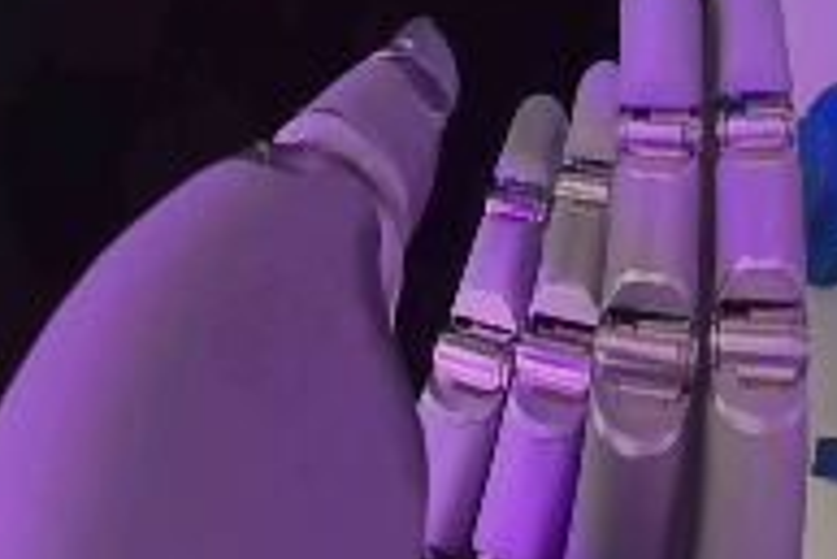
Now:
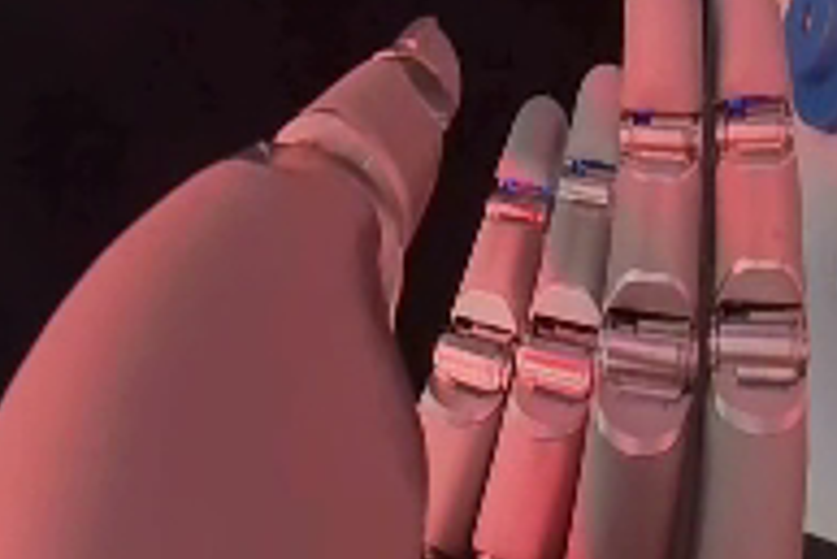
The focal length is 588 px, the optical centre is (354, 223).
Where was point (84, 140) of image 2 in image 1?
[73, 177]
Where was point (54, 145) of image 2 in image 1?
[43, 178]
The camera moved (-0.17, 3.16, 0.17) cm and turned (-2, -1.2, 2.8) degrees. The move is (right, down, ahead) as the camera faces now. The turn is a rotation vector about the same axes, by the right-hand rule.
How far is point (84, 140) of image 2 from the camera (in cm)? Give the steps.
Match in image 1: (73, 177)
Lens distortion: too large to triangulate
Estimated depth ≈ 72.4 cm
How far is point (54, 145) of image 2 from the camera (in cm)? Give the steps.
Match in image 1: (43, 178)
Lens distortion: too large to triangulate
Estimated depth ≈ 73.4 cm
